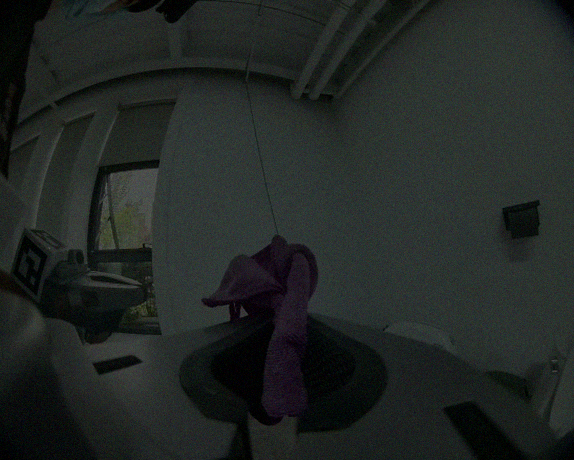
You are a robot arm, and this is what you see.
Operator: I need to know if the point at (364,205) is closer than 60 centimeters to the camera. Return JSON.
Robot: {"value": false}
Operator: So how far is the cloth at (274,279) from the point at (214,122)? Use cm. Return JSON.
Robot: {"value_cm": 139.8}
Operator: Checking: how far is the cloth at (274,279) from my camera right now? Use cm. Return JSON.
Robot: {"value_cm": 10.4}
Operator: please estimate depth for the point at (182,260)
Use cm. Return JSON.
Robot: {"value_cm": 83.8}
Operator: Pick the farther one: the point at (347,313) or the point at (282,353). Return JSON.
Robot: {"value": "point at (347,313)"}
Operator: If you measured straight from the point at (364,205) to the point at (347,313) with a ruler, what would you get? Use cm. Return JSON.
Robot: {"value_cm": 91.1}
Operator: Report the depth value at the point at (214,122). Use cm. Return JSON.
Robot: {"value_cm": 104.0}
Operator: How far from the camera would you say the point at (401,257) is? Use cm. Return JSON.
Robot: {"value_cm": 94.5}
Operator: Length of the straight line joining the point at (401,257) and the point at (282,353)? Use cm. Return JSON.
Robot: {"value_cm": 118.5}
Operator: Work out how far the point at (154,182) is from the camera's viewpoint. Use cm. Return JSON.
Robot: {"value_cm": 108.2}
